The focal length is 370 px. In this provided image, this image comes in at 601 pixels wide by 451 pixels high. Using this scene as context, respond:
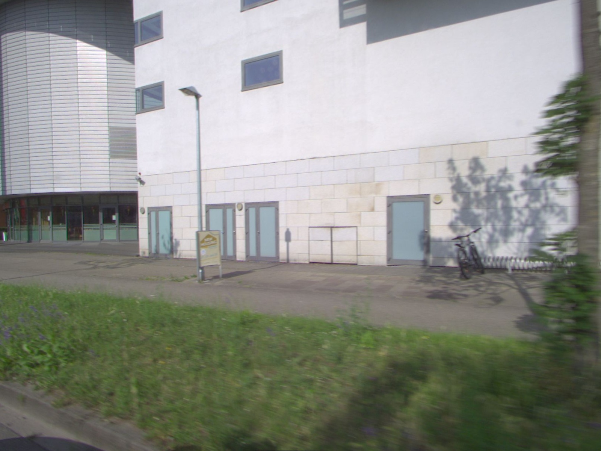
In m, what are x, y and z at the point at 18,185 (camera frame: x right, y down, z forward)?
(-19.39, -2.62, 24.60)

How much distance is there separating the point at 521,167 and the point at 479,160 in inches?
41.5

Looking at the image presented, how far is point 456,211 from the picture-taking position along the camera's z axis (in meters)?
11.1

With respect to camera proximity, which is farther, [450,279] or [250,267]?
[250,267]

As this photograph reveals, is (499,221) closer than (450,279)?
No

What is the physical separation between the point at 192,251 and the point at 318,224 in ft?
19.2

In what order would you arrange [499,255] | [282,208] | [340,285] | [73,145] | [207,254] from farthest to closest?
[73,145]
[282,208]
[499,255]
[207,254]
[340,285]

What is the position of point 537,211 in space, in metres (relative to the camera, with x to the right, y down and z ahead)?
(6.37, -0.35, 10.21)

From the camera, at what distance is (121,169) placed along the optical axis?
24.1m

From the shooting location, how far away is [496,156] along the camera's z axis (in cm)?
1063

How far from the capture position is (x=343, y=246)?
494 inches

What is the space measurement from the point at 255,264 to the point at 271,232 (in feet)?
4.24

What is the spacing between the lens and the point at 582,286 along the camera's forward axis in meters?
2.64

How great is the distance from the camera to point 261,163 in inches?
548

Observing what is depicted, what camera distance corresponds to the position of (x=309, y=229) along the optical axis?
42.8ft

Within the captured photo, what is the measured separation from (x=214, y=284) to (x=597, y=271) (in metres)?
7.65

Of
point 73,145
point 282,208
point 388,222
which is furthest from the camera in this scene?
point 73,145

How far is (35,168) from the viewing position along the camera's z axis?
24.1 meters

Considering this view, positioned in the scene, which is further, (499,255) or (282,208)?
(282,208)

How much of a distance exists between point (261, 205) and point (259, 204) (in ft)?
0.37

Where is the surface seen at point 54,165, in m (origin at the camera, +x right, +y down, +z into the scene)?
(-16.31, -3.84, 23.84)

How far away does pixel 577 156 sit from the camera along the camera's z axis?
9.04 feet

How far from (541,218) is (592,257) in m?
8.69
